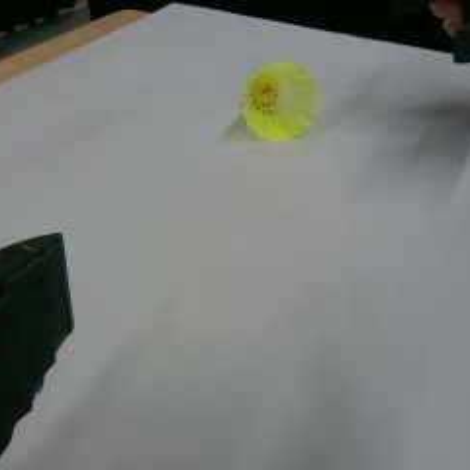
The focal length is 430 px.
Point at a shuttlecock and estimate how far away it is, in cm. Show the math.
Pixel: (279, 100)
Edges: (280, 61), (280, 140)
Size in pixels = 140 - 61 = 79 px
Physical size: about 6.4 cm
Depth = focal length * physical size / size in pixels = 430 * 6.4 / 79 = 34.8 cm
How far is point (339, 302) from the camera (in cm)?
24.3
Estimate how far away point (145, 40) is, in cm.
52.8
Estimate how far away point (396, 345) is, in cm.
22.3
